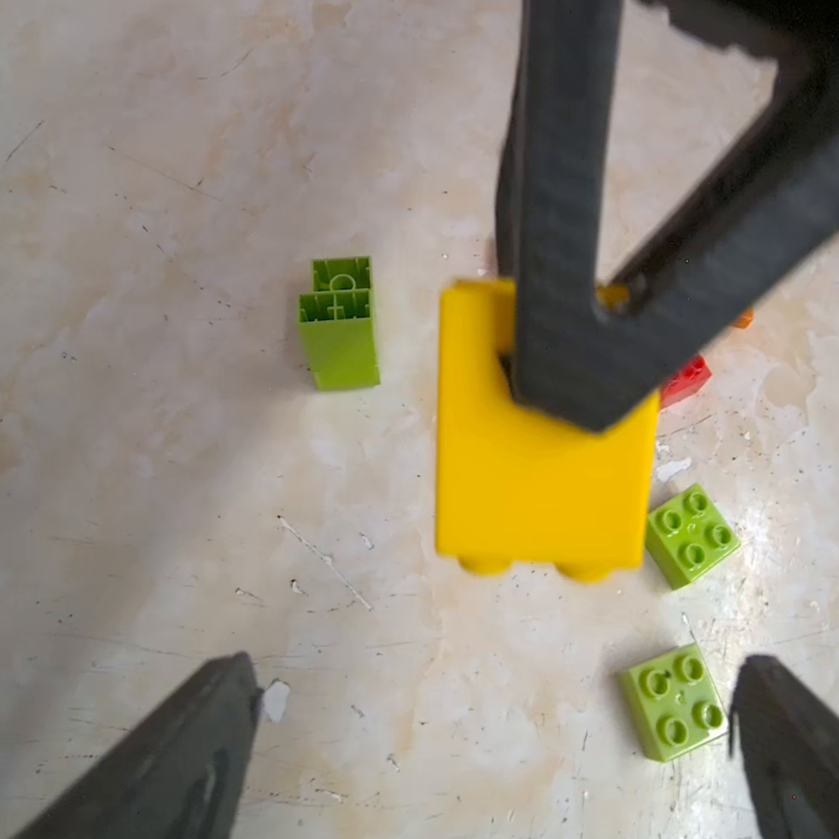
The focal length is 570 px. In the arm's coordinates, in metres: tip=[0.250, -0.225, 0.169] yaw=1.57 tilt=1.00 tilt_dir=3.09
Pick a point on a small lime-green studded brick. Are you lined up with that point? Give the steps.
Small lime-green studded brick: pixel (673, 700)
Spot straight below the gripper: (453, 712)
Gap right in the image ≈ 0.087 m
Gap up in the image ≈ 0.004 m
Image right, in the arm's axes = (cos(yaw), sin(yaw)) = (cos(1.57), sin(1.57)) = (0.001, 1.000)
Image up, in the arm's axes = (-sin(yaw), cos(yaw)) = (-1.000, 0.001)
Move = gap right × image right + gap up × image up = 0.087 × (0.001, 1.000) + 0.004 × (-1.000, 0.001) = (-0.004, 0.087) m
Target = tip + move = (0.250, -0.225) + (-0.004, 0.087) = (0.246, -0.138) m
Length of the move = √((-0.004)² + 0.087²) = 0.087 m
Lined up (within 0.02 m)? 0.087 ≥ 0.02, so no
